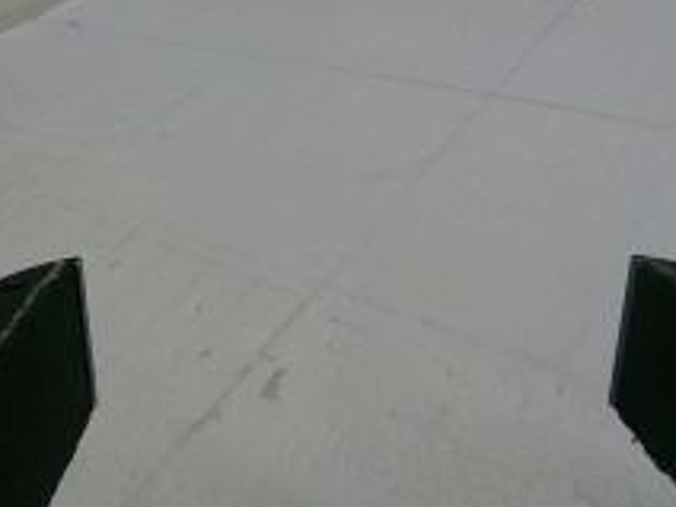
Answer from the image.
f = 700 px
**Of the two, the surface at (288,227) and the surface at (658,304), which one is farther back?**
the surface at (288,227)

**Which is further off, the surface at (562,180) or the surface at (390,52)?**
the surface at (390,52)

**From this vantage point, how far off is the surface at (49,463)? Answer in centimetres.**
8.2 centimeters

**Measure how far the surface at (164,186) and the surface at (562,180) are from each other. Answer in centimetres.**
14.8 centimeters

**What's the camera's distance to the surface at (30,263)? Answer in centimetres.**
24.4 centimeters

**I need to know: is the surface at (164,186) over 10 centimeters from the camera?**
yes

